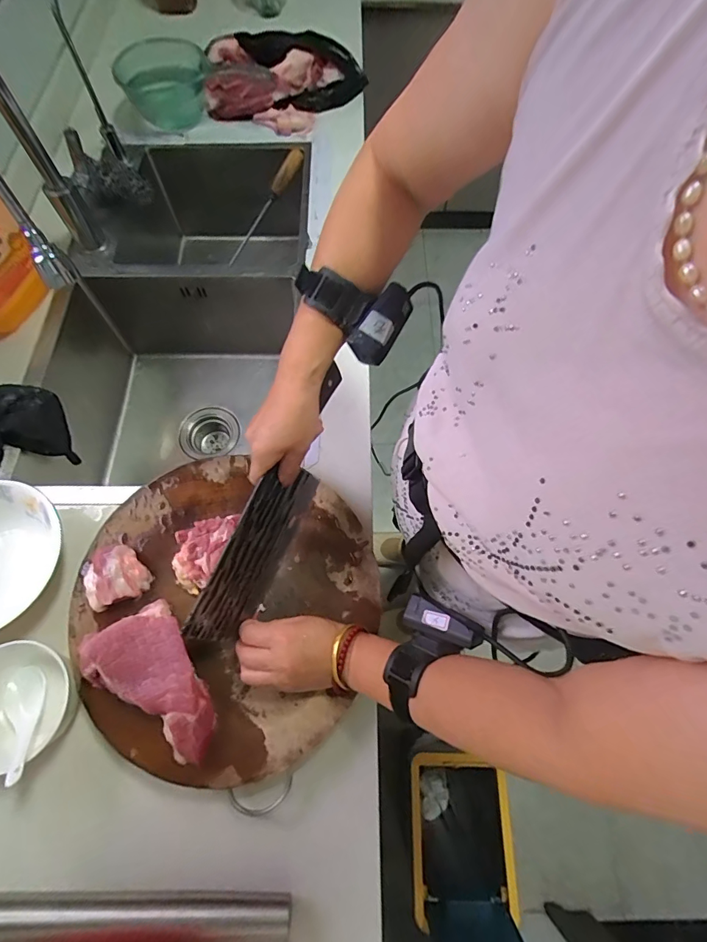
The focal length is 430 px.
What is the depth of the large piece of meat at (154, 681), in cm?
42.2
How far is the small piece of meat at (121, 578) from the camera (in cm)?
47.1
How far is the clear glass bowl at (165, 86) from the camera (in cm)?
86.9
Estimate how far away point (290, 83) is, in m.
0.83
